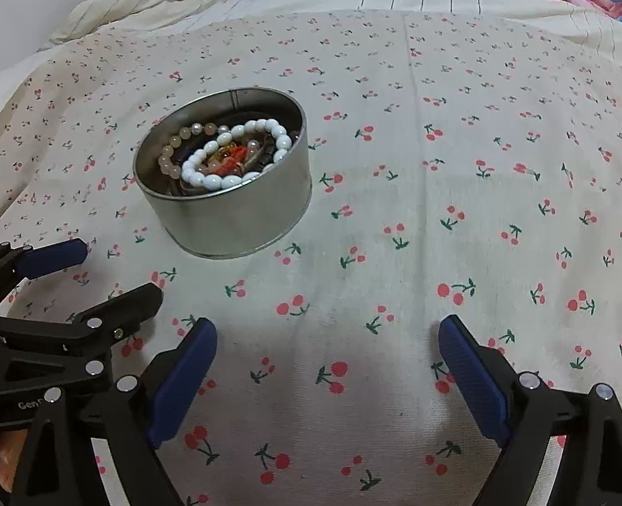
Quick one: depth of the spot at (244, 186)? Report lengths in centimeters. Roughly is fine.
12
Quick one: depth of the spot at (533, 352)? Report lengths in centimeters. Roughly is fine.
10
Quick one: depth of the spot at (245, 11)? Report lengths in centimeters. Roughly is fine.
42
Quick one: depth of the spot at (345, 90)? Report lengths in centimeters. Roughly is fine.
22
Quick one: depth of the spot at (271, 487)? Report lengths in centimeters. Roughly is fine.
9
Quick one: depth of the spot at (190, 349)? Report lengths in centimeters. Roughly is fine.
9
